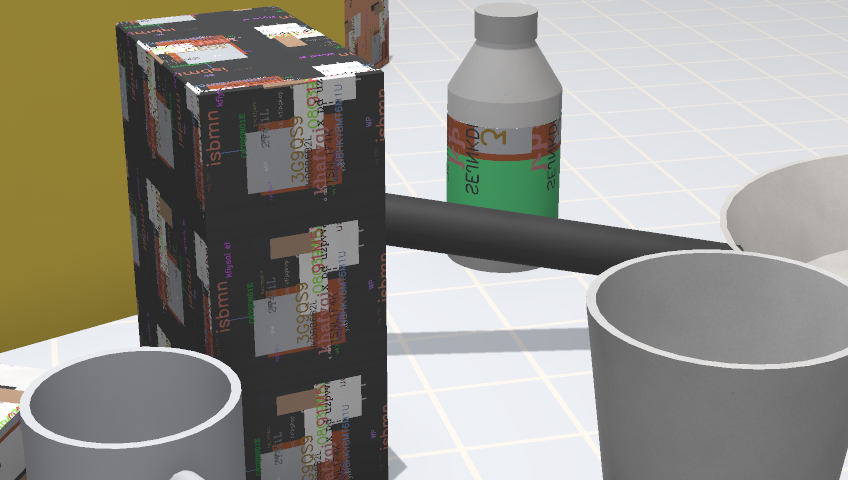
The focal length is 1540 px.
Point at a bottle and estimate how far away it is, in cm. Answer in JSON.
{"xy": [504, 123], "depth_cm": 72.2}
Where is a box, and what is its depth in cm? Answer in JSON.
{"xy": [264, 227], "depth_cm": 50.9}
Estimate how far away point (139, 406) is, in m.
0.495
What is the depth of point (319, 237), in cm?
51.9
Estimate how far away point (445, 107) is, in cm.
100.6
